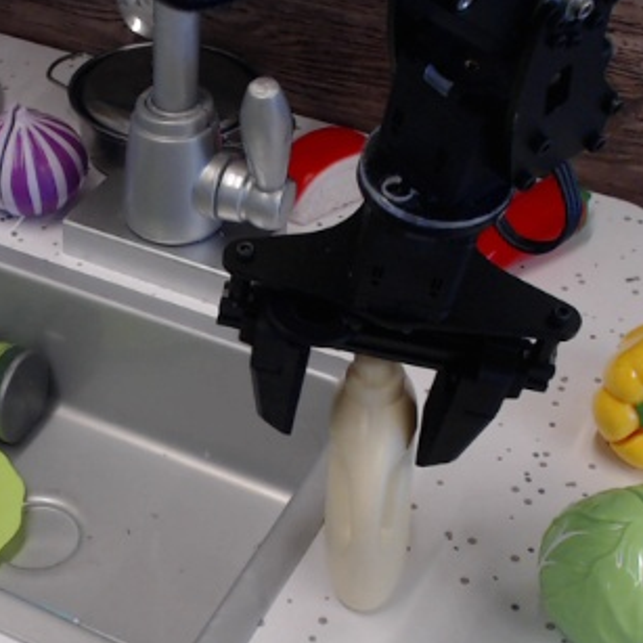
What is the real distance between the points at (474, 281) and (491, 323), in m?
0.015
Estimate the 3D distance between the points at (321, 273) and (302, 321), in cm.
1.8
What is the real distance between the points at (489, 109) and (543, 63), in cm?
2.0
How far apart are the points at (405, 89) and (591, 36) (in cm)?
4.6
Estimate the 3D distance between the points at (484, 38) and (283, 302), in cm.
12.3
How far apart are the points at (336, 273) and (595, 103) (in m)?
0.088
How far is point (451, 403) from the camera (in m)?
0.377
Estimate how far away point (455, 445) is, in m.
0.394
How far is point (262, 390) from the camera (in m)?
0.392
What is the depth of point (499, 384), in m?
0.365
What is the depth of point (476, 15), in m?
0.247
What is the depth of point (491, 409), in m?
0.375
